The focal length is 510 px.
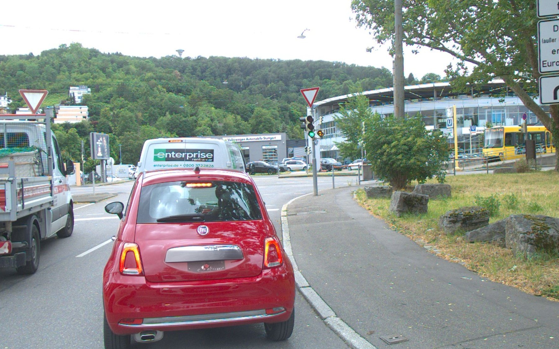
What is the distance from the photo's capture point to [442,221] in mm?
9550

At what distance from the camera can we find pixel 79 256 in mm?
8714

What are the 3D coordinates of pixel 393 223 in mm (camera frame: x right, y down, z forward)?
(2384, 972, 10663)

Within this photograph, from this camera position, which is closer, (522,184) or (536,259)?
(536,259)

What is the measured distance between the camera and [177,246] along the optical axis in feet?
13.3

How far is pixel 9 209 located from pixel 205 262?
11.5 feet

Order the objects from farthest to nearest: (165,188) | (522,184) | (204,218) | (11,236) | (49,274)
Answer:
1. (522,184)
2. (11,236)
3. (49,274)
4. (204,218)
5. (165,188)

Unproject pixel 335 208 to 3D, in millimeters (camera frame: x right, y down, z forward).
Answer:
(1525, 895, 13921)

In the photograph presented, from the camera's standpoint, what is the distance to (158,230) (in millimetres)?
4106

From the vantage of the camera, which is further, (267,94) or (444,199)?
(267,94)

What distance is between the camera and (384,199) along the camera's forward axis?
15141 millimetres

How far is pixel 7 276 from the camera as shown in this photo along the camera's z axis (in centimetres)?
665

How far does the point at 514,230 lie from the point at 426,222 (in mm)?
2792

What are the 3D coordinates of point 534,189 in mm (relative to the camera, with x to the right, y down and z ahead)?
(8056, 464, 16034)

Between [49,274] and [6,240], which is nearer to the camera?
[6,240]

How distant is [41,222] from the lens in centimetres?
887

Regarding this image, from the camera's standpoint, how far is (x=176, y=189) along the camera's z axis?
14.0 feet

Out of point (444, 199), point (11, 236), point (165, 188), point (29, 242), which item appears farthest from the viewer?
point (444, 199)

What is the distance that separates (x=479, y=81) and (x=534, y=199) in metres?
10.7

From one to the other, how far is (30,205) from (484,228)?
6754 millimetres

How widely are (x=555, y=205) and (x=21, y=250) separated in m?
11.0

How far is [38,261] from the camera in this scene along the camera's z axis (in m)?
7.57

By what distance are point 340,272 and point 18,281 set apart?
4.16 metres
